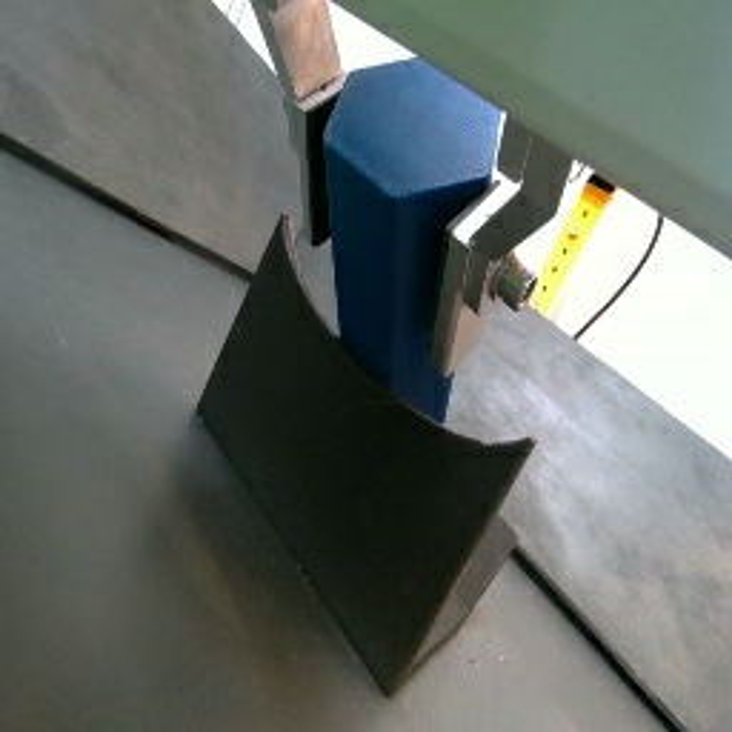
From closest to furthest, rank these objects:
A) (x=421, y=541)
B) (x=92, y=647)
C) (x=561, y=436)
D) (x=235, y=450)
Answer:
(x=92, y=647)
(x=421, y=541)
(x=235, y=450)
(x=561, y=436)

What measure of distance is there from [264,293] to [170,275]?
163mm

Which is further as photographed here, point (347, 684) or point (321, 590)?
point (321, 590)

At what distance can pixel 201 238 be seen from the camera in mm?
407

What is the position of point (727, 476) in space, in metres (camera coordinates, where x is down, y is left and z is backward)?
(0.068, -0.313, -0.375)

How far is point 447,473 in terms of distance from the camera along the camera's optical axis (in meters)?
0.138

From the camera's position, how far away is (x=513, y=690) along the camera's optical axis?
0.624 feet

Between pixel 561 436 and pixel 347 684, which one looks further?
pixel 561 436

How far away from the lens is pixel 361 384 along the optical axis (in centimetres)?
15.6

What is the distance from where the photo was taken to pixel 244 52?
1.591 feet

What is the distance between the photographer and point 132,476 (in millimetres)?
139

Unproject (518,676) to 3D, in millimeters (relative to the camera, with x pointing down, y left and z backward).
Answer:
(106, -74, -204)

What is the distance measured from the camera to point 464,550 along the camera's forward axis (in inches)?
5.25

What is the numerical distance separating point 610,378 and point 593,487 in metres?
0.108

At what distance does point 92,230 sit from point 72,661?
24.9cm

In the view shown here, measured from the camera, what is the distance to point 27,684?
3.17 inches

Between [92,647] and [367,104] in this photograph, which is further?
[367,104]

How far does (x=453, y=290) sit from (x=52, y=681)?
0.107 meters

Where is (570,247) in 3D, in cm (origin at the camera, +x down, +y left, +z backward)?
(-10.9, -25.4, -53.0)

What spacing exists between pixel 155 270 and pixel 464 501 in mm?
252

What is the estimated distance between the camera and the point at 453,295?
0.117 m

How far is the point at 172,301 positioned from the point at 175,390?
0.096 meters

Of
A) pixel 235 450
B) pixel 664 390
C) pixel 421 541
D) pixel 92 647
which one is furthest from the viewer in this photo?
pixel 664 390
